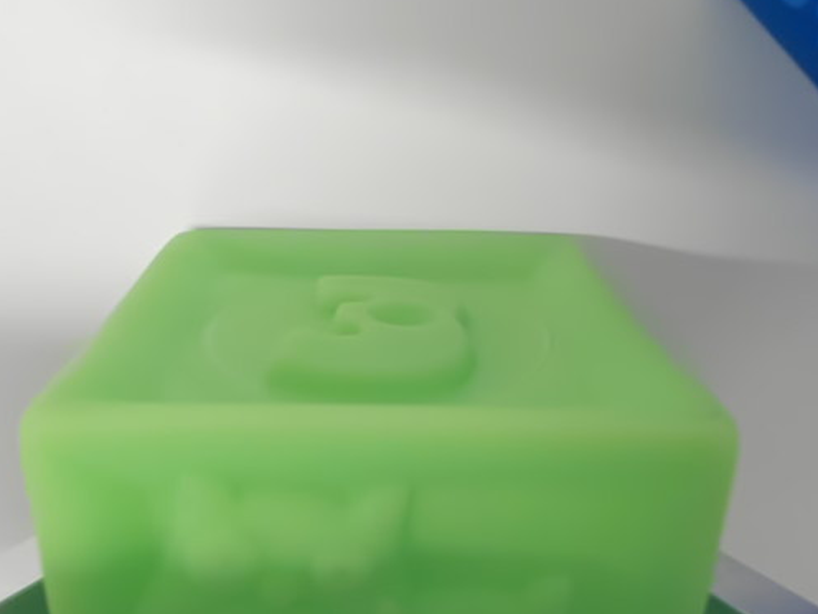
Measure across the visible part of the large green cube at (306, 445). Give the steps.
Physical size ≈ 5.9 cm
Endpoints: (23, 445), (734, 445)
Size in the image = 734 − 23 = 711 px
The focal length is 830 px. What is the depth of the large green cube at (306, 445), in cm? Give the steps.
Depth = focal length × physical size / size in the image = 830 × 5.9 / 711 = 6.9 cm
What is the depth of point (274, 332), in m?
0.087
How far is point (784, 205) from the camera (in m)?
0.113
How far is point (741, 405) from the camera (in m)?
0.122
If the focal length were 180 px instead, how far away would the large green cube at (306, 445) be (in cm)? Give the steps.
Depth = focal length × physical size / size in the image = 180 × 5.9 / 711 = 1.5 cm
